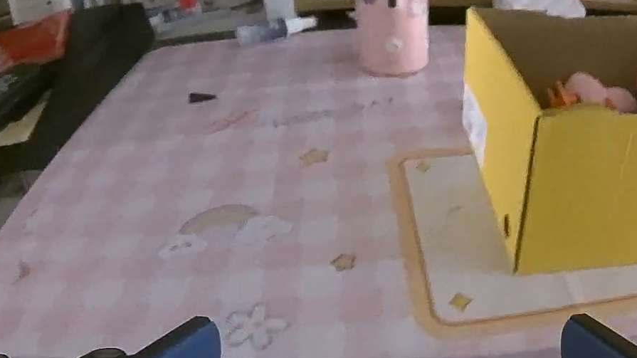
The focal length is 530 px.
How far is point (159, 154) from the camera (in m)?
0.497
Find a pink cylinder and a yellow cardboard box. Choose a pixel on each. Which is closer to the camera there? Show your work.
Pink cylinder: pixel (392, 8), depth ≈ 57.8 cm
Yellow cardboard box: pixel (586, 187), depth ≈ 31.0 cm
Comparison: 31.0 < 57.8
Answer: yellow cardboard box
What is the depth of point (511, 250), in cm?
35.4
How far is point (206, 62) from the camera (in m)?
0.699
